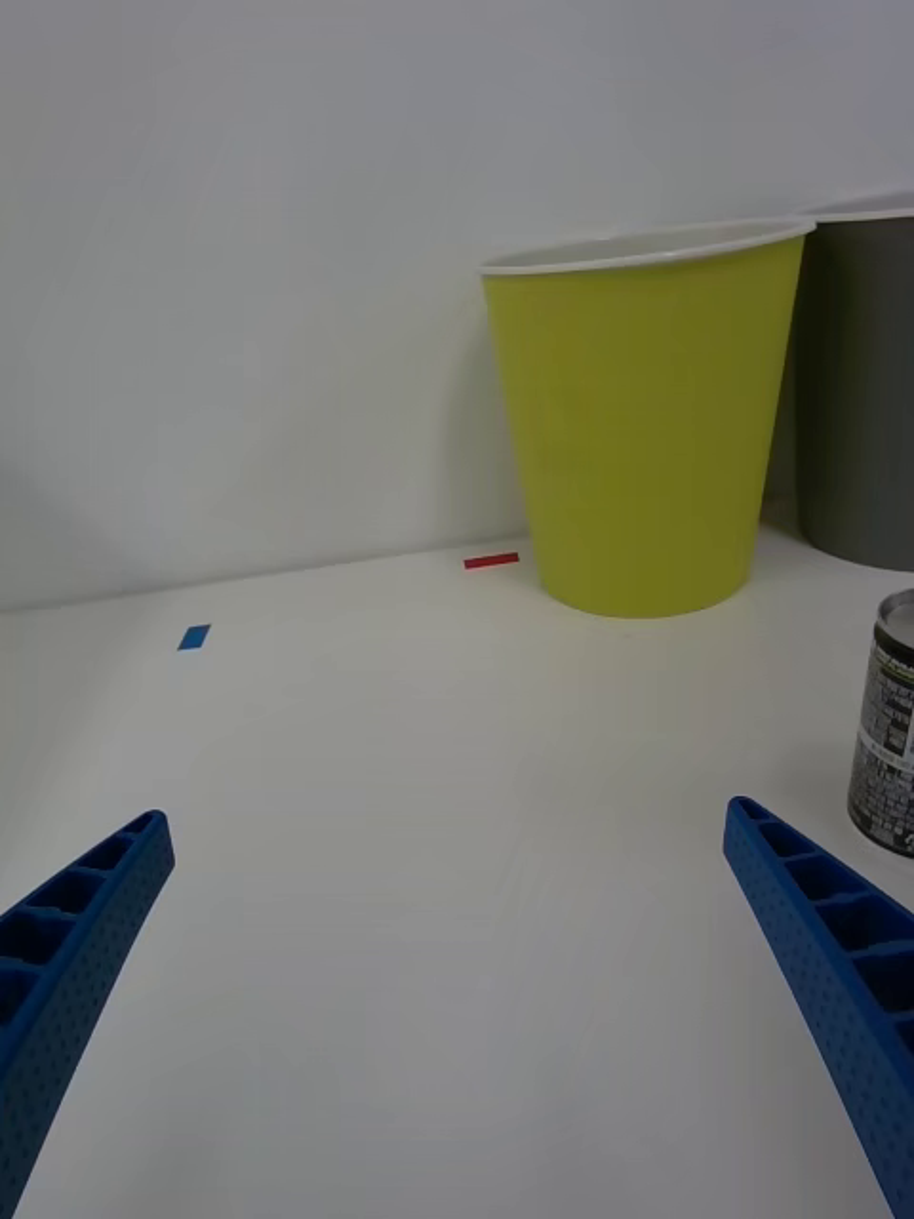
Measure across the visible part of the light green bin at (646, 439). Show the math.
True size ~ 28.2 cm
Edge pixels: (646, 232), (685, 611)
Apparent size = sqrt((685 - 646)**2 + (611 - 232)**2) = 381 px
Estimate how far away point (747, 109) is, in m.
0.521
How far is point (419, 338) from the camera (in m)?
0.584
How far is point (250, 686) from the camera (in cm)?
51.0
